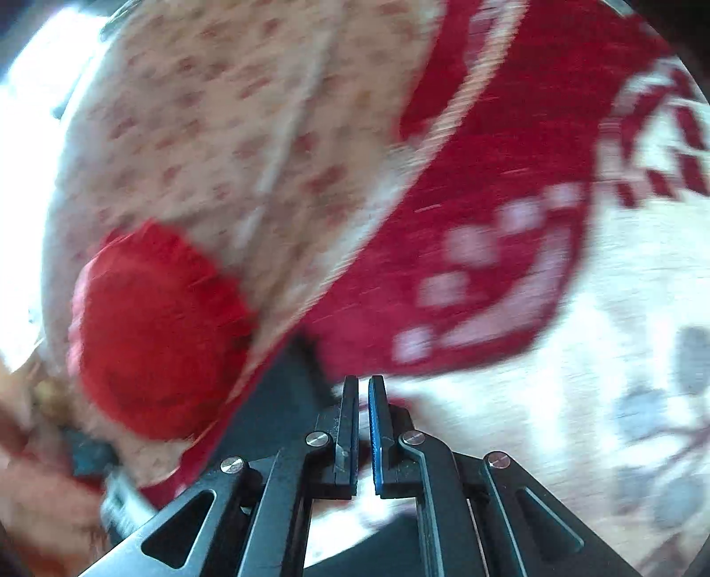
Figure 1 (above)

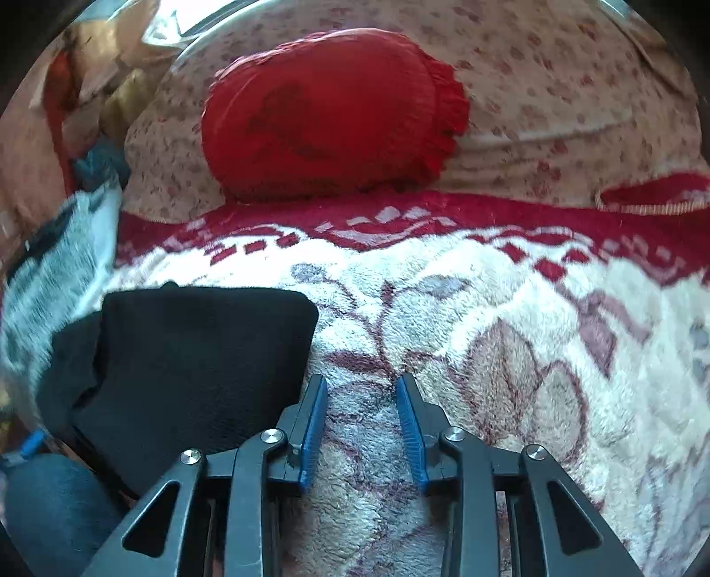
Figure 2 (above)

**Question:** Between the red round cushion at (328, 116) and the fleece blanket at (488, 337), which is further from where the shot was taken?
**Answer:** the red round cushion

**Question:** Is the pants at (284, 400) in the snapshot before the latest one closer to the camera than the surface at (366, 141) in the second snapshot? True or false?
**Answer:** true

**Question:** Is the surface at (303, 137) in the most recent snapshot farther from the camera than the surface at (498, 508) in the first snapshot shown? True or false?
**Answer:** true

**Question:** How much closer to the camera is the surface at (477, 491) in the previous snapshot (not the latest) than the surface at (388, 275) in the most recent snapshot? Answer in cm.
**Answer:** 10.8 centimeters

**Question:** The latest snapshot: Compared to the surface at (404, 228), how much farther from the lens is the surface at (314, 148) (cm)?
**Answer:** 10.3 centimeters

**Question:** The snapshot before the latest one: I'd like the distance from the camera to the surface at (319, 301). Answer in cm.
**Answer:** 19.8 centimeters

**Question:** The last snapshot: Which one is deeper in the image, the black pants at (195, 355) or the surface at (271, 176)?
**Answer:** the surface at (271, 176)

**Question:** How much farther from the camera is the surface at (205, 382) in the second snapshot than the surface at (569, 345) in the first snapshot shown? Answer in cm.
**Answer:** 4.2 centimeters

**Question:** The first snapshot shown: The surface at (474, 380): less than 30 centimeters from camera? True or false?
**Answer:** true

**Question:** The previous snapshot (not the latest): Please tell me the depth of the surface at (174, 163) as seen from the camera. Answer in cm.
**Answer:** 27.8 centimeters

